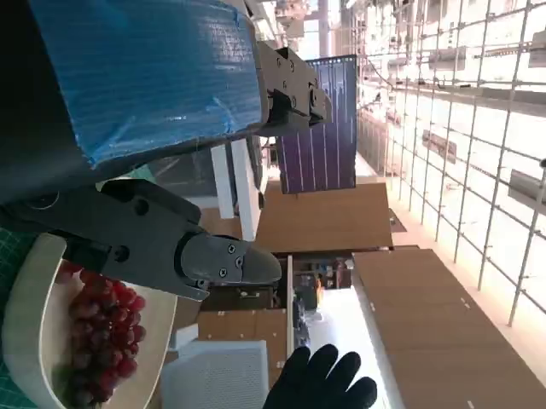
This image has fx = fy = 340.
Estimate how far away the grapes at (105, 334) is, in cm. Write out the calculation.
Actual size: about 7.3 cm
Edges: (70, 337), (145, 332)
Apparent size = sqrt((145 - 70)^2 + (337 - 332)^2) = 75 px
Depth = focal length * actual size / apparent size = 340 * 7.3 / 75 = 33.1 cm
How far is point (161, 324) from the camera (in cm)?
44.4
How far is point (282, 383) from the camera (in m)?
0.346
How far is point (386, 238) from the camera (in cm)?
333.8
